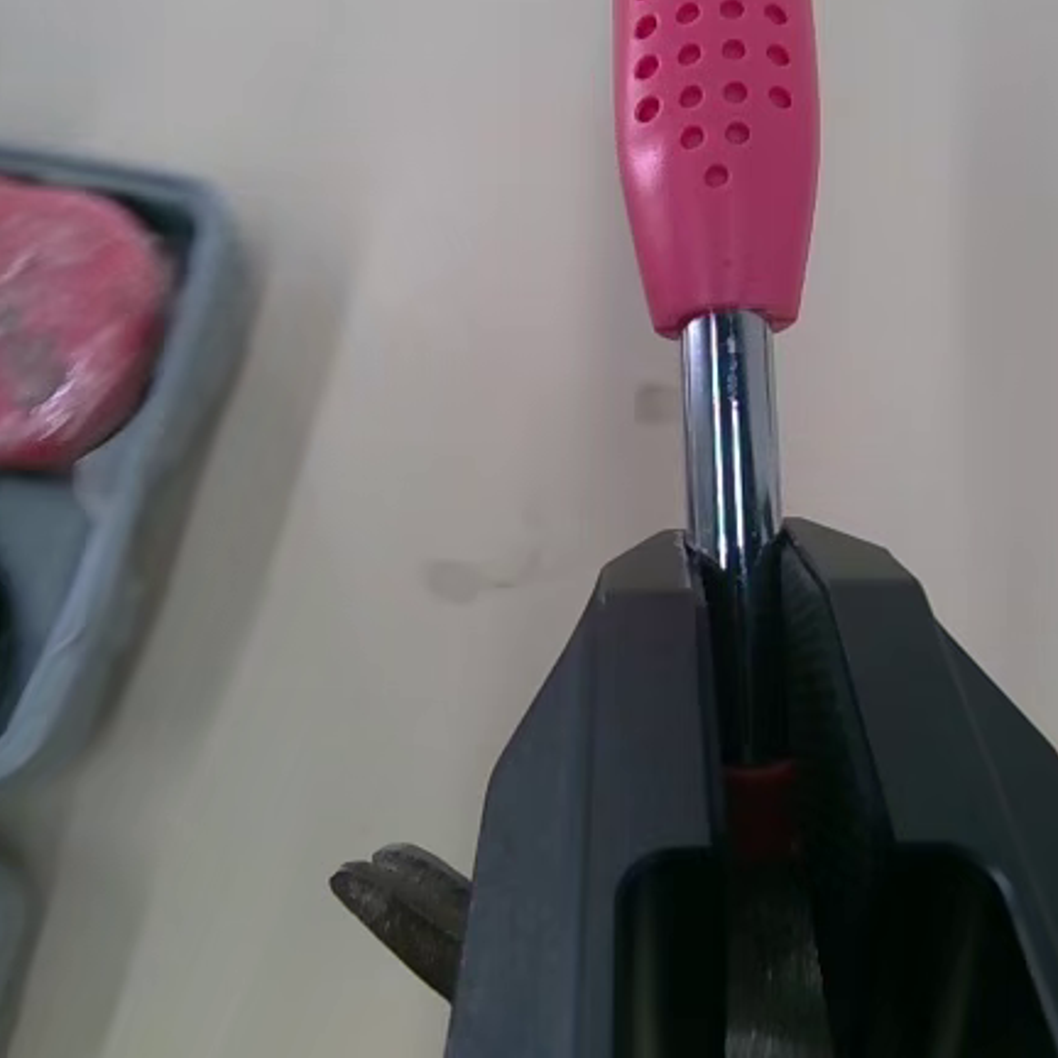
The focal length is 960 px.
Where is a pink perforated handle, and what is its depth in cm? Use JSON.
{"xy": [718, 89], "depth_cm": 9.7}
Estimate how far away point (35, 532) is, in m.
0.174
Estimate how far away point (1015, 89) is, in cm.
21.0
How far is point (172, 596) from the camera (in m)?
0.179
